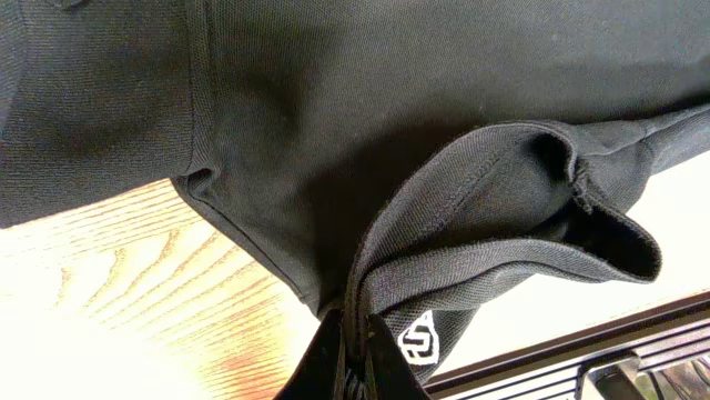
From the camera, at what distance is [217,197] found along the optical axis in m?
0.170

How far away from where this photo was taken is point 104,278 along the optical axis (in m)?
0.195

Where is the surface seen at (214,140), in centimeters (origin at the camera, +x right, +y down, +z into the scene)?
(-6.1, -2.6, 15.6)

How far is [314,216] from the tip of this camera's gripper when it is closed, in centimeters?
9.8

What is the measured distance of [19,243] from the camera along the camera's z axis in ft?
0.579

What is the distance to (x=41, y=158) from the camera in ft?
0.438

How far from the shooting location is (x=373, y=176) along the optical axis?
0.180 metres

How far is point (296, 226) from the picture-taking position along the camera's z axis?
0.189 meters

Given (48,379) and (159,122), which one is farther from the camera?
(48,379)

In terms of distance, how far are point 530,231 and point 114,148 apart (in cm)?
19.9

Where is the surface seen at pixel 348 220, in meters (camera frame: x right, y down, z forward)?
(-0.004, 0.010, 0.190)

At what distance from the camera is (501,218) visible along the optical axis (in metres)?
0.182

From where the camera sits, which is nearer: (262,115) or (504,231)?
(262,115)

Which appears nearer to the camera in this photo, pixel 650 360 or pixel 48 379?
pixel 48 379

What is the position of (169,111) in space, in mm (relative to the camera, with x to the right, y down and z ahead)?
(-75, -36, 144)

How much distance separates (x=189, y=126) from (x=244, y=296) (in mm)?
112

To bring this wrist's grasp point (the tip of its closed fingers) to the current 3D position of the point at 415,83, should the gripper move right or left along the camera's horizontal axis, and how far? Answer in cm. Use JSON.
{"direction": "right", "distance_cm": 2.7}

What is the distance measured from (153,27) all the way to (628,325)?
361mm

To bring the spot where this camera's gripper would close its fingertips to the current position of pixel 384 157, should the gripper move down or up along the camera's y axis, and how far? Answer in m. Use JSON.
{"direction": "up", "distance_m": 0.055}

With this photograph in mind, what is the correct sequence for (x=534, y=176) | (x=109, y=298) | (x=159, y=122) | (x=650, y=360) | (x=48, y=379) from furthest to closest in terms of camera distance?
(x=650, y=360)
(x=48, y=379)
(x=109, y=298)
(x=534, y=176)
(x=159, y=122)

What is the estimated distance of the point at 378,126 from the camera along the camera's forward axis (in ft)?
0.550

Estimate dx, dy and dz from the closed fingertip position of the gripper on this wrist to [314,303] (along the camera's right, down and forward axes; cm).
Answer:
(-2.5, 2.9, 12.4)

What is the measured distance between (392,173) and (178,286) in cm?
13.7

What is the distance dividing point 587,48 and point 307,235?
0.530 feet

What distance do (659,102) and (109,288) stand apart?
0.311 metres

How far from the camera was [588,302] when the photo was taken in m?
0.268

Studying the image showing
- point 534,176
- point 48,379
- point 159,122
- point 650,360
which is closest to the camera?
point 159,122
